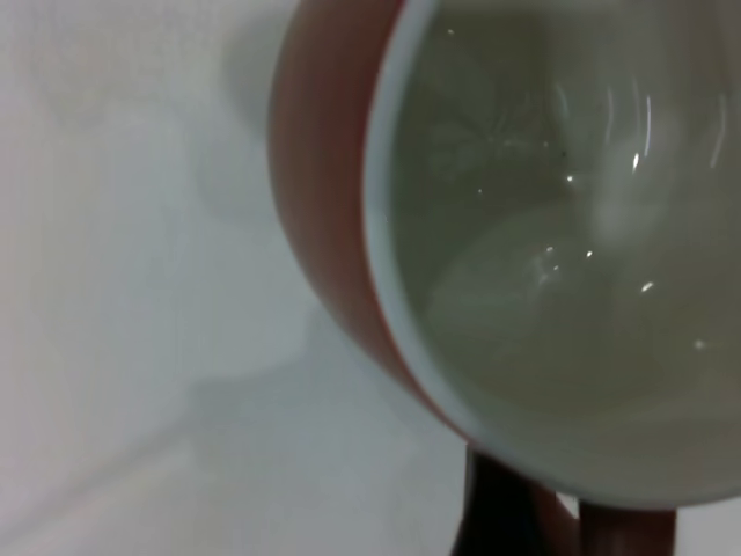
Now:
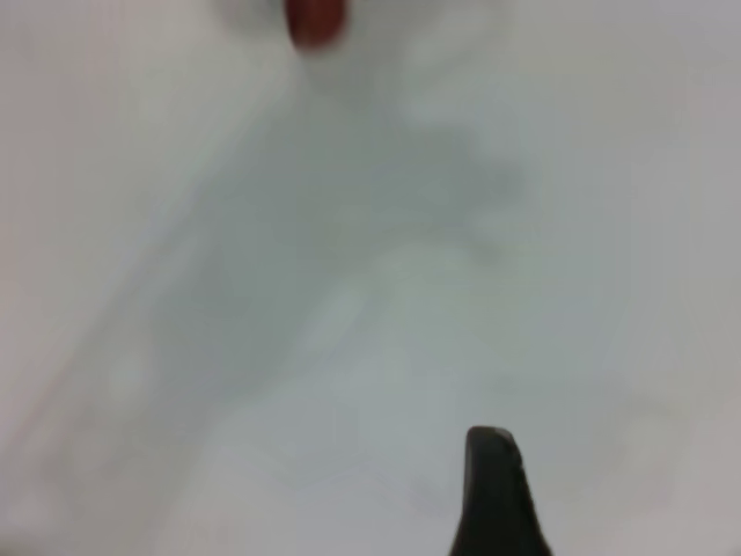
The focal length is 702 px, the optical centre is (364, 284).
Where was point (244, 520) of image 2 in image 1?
out of view
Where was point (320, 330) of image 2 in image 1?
out of view
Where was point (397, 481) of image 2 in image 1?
out of view
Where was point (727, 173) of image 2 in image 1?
out of view
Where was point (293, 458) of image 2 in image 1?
out of view
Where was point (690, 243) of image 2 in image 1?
out of view
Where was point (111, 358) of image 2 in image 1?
out of view
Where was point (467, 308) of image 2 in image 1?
out of view
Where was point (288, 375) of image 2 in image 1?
out of view
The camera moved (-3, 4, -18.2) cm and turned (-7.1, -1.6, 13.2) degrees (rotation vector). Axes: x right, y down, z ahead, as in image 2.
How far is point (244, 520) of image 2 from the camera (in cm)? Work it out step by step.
In image 1: out of view, so can't triangulate
Depth ≈ 40.6 cm
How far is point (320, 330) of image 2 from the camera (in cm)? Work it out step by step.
In image 1: out of view, so can't triangulate
Depth ≈ 36.8 cm
